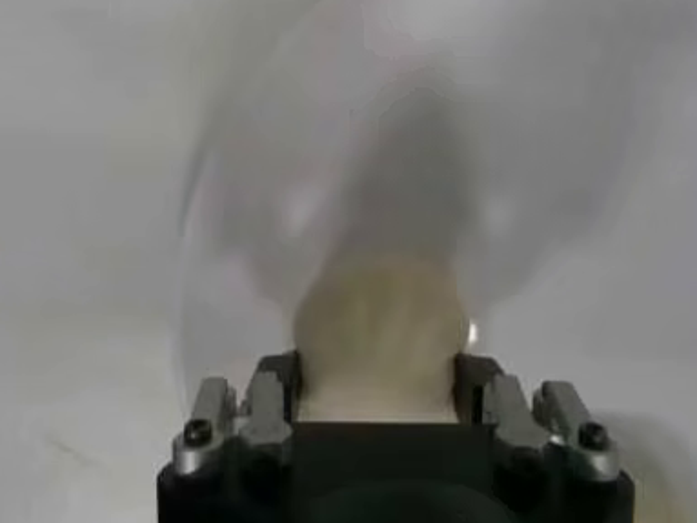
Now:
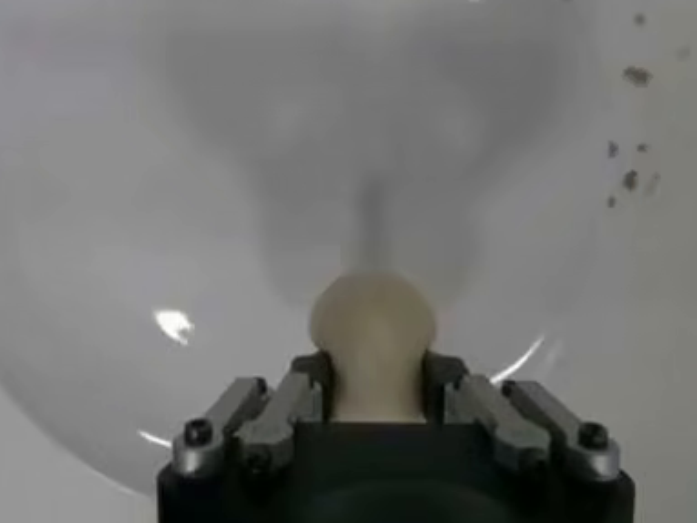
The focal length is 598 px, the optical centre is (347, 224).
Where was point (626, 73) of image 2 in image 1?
out of view
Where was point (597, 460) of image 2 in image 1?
on the gripper
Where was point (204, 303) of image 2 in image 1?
hidden
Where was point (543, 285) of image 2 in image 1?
out of view
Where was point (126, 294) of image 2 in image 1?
hidden
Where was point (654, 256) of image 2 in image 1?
out of view
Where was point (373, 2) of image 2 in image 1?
[694, 110]
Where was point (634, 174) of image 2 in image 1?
out of view
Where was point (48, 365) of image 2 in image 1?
hidden
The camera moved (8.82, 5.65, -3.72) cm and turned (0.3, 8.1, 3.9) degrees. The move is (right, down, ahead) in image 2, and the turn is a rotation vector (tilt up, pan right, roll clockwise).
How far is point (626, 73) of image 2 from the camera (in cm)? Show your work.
Match in image 1: out of view, so can't triangulate
Depth ~ 31.6 cm
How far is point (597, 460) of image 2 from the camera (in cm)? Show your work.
Match in image 1: it moves with the camera, so can't triangulate
Depth ~ 14.4 cm
